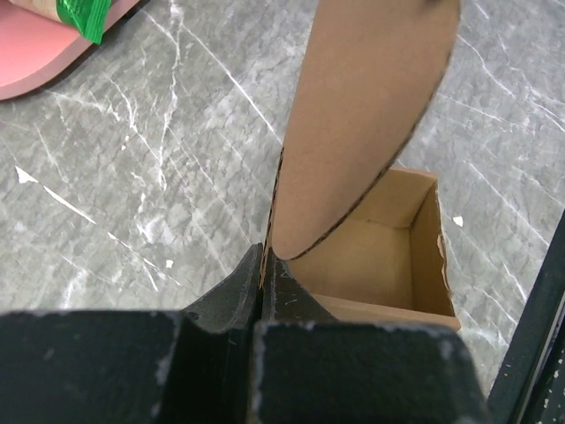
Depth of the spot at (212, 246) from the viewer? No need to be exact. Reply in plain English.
The spot at (212, 246) sits about 286 millimeters away.

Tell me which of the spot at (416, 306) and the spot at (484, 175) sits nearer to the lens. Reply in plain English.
The spot at (416, 306).

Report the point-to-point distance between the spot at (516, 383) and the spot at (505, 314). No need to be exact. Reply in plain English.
The distance is about 49 millimeters.

